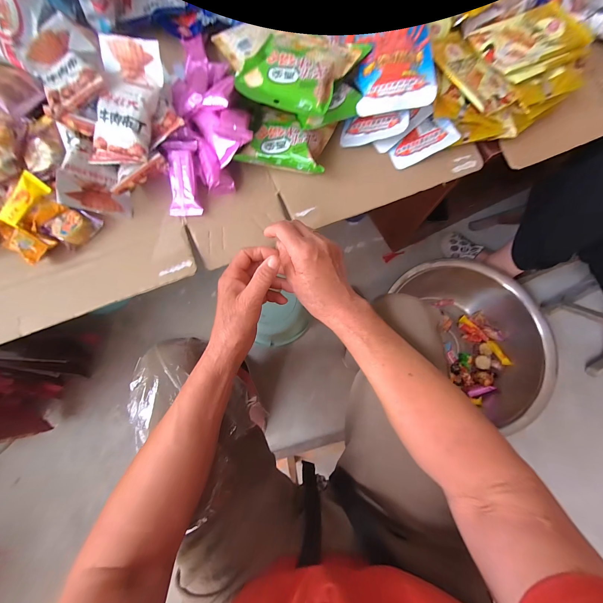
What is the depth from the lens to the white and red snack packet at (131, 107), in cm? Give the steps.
Edge pixels: (129, 36), (122, 164)
True size across the line of sight ≈ 15.8 cm
Size in the image = √((129 - 122)² + (164 - 36)²) = 128 px
Focal length ≈ 260 px
Distance from the camera = focal length · true size / size in the image = 260 · 15.8 / 128 = 32.1 cm
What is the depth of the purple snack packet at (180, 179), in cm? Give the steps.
Edge pixels: (178, 140), (186, 217)
True size across the line of sight ≈ 10.6 cm
Size in the image = √((186 - 178)² + (217 - 140)²) = 77 px
Distance from the camera = focal length · true size / size in the image = 260 · 10.6 / 77 = 35.8 cm
